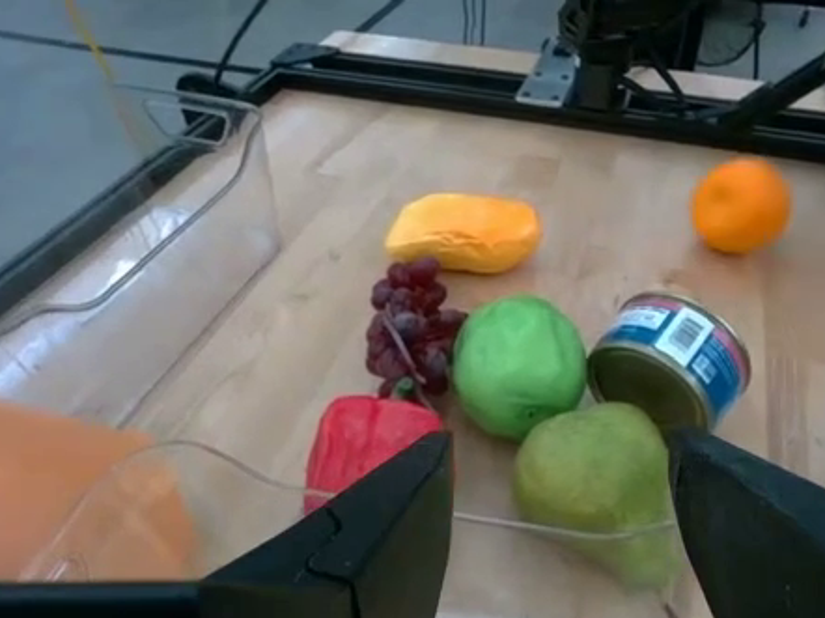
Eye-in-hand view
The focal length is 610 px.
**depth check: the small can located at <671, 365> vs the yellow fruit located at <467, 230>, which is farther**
The yellow fruit.

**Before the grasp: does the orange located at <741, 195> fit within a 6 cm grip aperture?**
No.

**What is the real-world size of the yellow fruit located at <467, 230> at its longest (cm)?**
10.7 cm.

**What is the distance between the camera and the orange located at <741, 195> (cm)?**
45.4 cm.

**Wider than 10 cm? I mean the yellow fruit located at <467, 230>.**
No.

